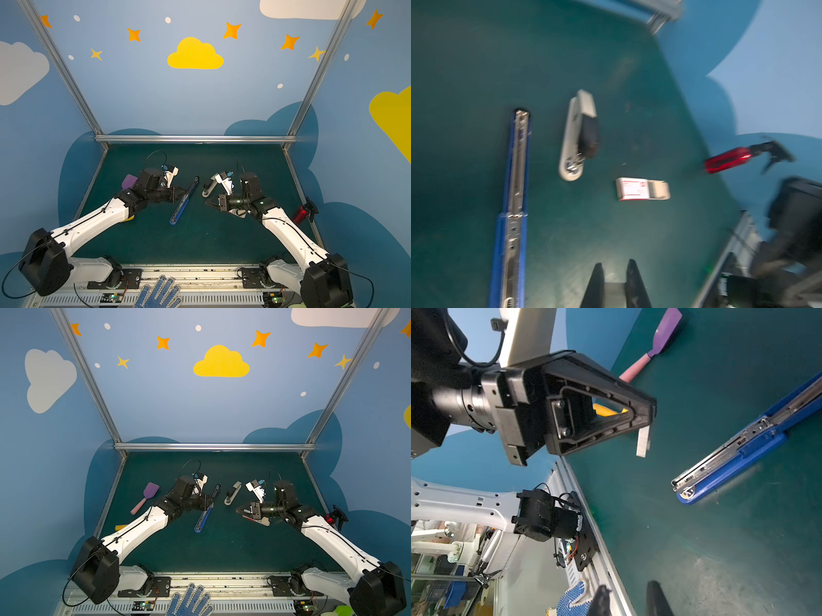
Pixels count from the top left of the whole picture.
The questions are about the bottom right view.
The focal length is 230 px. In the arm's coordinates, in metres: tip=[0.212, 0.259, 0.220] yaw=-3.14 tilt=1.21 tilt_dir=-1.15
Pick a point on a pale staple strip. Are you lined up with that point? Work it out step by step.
Pale staple strip: at (643, 441)
Where the gripper would land if lowered vertically: (785, 604)
Error right in the picture ≈ -0.014 m
Error up in the picture ≈ 0.100 m
Picture right, in the arm's axes = (cos(yaw), sin(yaw)) = (cos(-3.14), sin(-3.14)) = (-1.000, -0.002)
Picture up, in the arm's axes = (-sin(yaw), cos(yaw)) = (0.002, -1.000)
Move = error right * picture right + error up * picture up = -0.014 * (-1.000, -0.002) + 0.100 * (0.002, -1.000) = (0.014, -0.100) m
New position = tip + move = (0.212, 0.259) + (0.014, -0.100) = (0.226, 0.159) m
Length of the move = sqrt(0.014^2 + (-0.100)^2) = 0.101 m
Lined up (within 0.02 m)? 0.101 >= 0.02, so no
